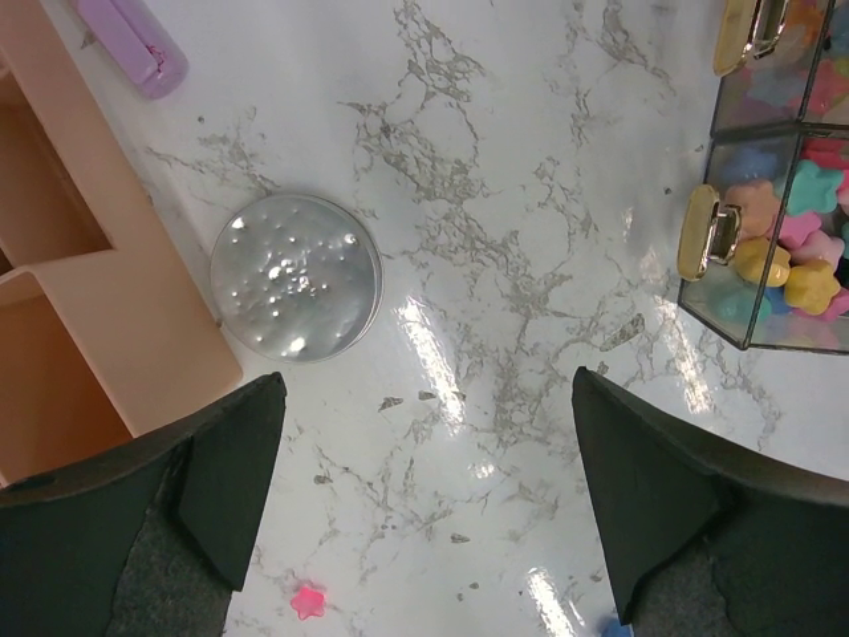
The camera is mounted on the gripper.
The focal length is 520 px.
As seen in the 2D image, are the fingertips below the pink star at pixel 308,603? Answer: no
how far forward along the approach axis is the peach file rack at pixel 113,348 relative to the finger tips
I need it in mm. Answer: 38mm
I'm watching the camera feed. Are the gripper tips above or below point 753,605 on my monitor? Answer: above
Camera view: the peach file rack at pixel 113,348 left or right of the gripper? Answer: left
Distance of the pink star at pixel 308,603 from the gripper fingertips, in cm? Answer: 24.2cm
